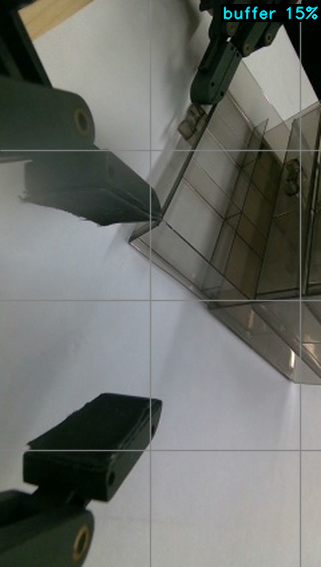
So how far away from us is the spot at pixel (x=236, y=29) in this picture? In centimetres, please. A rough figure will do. 20 cm
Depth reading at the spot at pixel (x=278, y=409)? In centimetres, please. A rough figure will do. 25 cm
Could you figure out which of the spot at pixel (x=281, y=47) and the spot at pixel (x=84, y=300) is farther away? The spot at pixel (x=281, y=47)
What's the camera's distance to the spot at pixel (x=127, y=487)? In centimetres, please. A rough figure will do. 15 cm
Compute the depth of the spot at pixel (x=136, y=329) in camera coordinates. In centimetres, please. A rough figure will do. 17 cm
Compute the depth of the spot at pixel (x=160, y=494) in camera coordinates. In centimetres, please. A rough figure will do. 16 cm
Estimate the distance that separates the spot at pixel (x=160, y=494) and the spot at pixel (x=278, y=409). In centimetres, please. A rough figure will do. 14 cm
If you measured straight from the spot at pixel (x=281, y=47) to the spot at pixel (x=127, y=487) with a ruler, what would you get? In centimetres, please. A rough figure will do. 55 cm
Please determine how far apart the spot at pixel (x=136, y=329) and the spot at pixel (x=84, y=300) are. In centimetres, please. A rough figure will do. 4 cm
